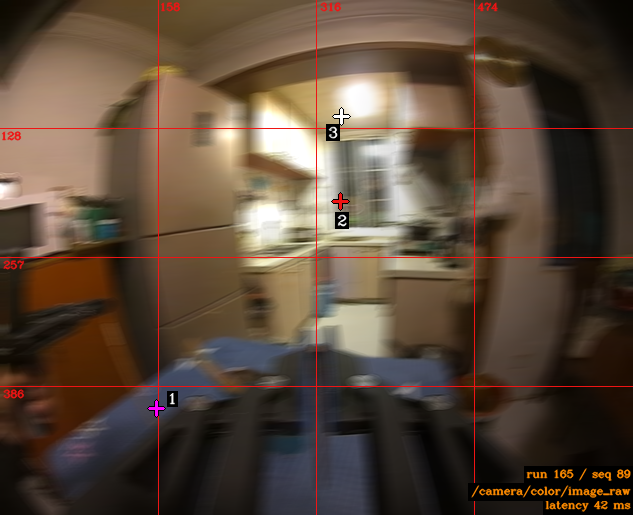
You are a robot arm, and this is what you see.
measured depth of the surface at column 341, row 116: 2.484 meters
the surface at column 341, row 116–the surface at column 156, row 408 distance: 3.056 meters
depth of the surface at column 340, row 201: 3.386 meters
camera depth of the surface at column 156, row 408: 0.424 meters
